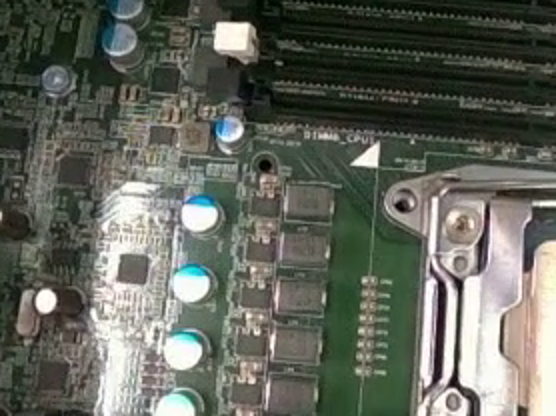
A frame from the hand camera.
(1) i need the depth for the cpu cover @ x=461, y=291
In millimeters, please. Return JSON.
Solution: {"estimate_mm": 171}
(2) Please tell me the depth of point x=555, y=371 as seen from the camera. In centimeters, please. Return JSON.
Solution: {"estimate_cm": 16.5}
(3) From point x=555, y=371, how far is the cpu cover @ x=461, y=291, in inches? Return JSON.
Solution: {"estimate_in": 1.0}
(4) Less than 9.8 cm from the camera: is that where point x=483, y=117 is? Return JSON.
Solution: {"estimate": false}
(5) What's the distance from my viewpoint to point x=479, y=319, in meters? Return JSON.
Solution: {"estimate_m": 0.169}
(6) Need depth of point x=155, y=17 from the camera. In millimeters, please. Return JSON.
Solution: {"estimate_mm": 189}
